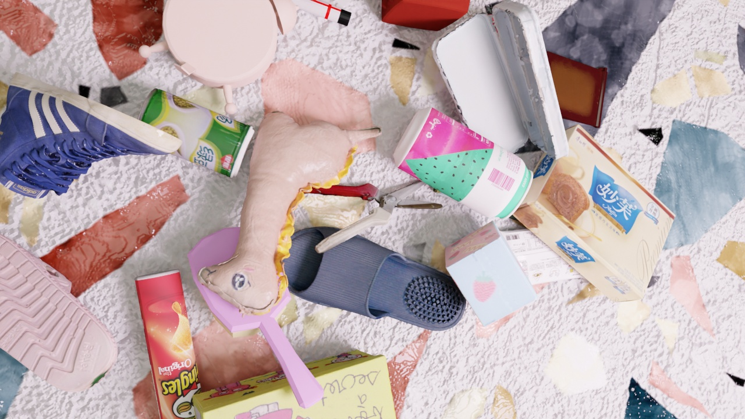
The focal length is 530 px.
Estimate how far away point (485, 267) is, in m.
0.648
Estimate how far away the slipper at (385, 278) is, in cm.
67.0
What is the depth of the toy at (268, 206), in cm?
62.3
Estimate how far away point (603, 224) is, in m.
0.716
